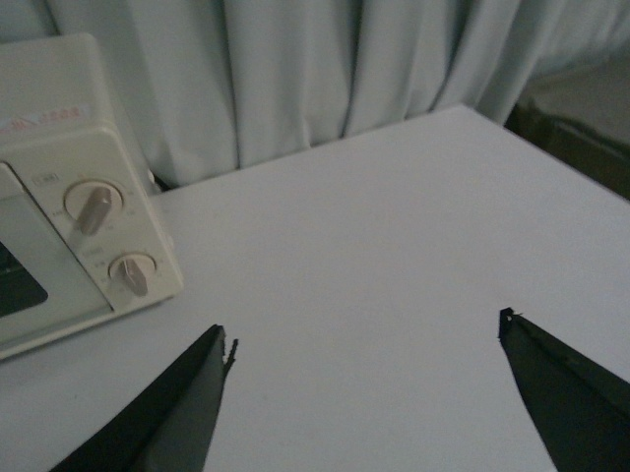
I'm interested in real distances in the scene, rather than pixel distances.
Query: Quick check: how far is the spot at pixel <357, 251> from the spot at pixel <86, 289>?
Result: 254 millimetres
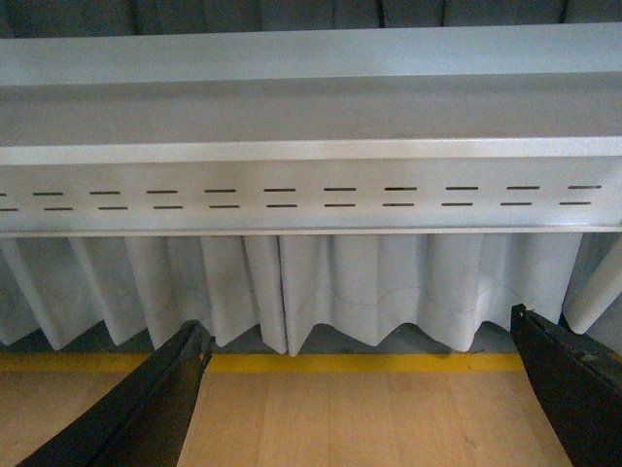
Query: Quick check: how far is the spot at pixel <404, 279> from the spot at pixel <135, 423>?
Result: 744 millimetres
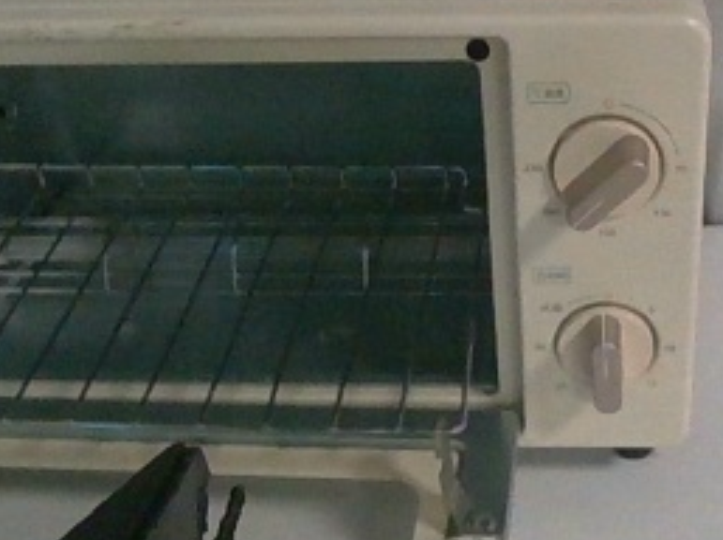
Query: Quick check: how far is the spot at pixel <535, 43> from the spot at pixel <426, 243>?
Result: 210 millimetres
